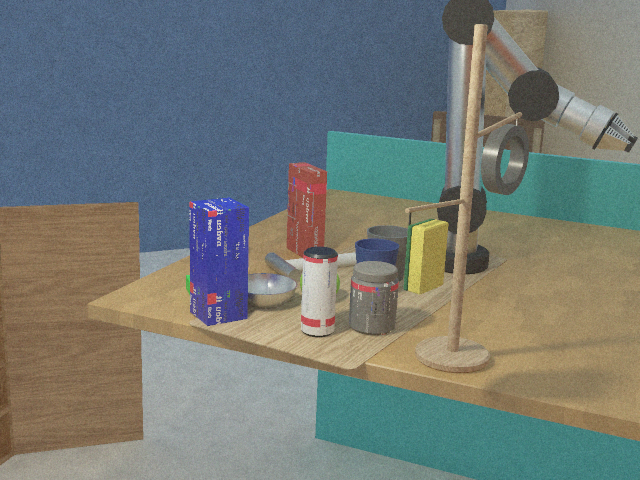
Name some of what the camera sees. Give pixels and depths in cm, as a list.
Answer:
- box (219, 260): 134.7 cm

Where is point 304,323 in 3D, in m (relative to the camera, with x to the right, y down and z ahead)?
(-0.024, 0.130, 1.341)

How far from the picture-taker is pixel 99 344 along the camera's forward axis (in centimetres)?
239.8

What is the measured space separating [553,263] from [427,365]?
2.050 ft

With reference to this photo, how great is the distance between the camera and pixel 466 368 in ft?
4.049

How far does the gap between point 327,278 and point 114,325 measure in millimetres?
1243

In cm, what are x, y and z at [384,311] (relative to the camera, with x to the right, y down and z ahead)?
(10.0, 11.1, 134.3)

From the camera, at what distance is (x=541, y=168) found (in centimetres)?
210.8

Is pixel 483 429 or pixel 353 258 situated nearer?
pixel 353 258

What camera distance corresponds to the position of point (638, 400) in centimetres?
117.6

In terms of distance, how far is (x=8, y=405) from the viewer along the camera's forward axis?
7.741 feet

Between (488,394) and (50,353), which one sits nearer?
(488,394)

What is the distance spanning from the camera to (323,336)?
1340 mm

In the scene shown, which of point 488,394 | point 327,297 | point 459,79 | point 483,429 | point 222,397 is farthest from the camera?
point 222,397

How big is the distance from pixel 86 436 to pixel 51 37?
2.060 meters

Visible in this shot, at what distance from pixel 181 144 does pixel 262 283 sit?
2807mm

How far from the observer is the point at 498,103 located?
3866 millimetres

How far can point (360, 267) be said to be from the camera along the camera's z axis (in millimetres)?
1355
